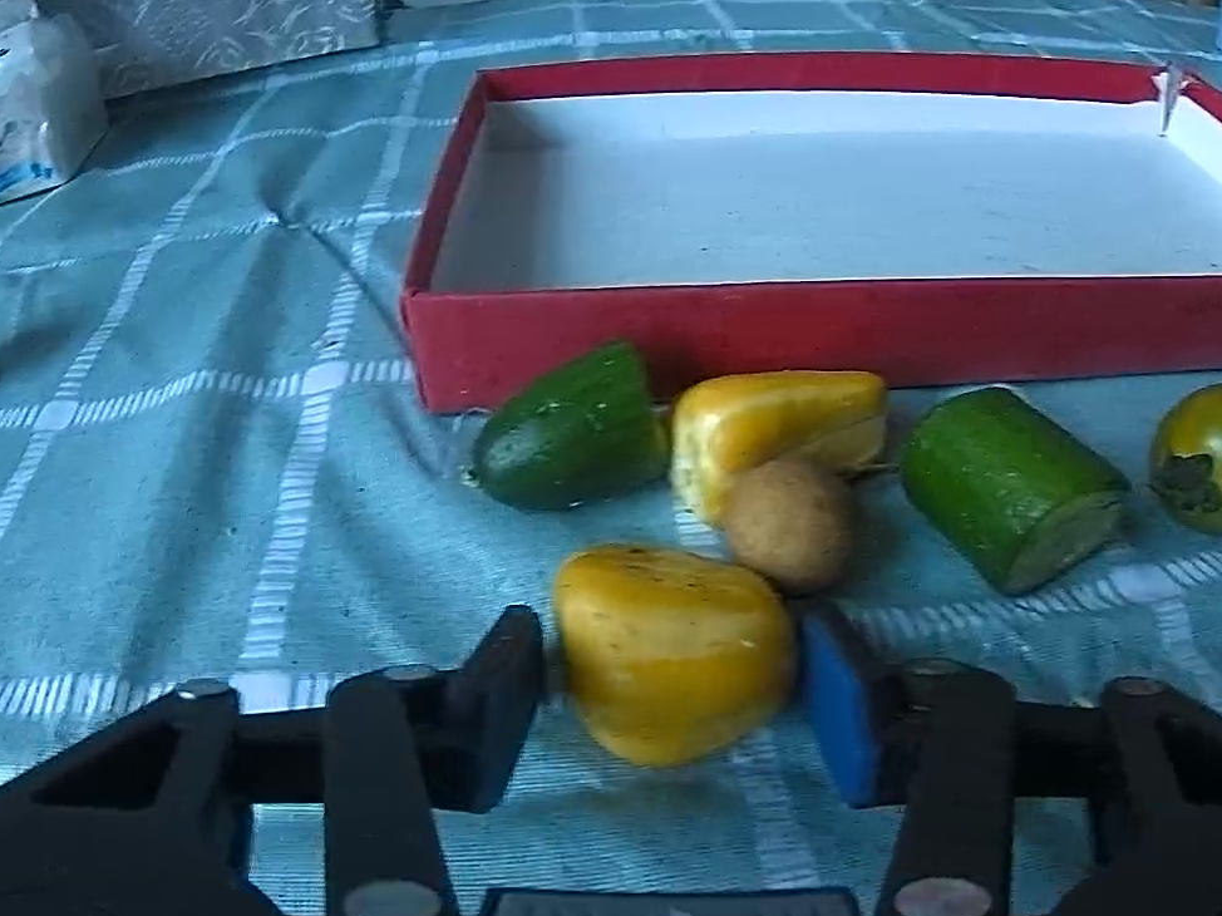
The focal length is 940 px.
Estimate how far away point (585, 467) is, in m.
0.19
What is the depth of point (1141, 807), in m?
0.07
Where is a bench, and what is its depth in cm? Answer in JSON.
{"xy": [52, 572], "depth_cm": 18.1}
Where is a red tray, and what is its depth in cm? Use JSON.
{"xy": [917, 320], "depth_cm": 21.8}
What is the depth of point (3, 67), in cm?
33.5
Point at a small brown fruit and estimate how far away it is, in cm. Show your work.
Position in the image: (792, 521)
Edges: (729, 482), (849, 557)
Apparent span = √((849 − 729)² + (557 − 482)²) = 142 px
Actual span ≈ 2.7 cm
Depth = focal length × actual span / apparent span = 940 × 2.7 / 142 = 17.9 cm
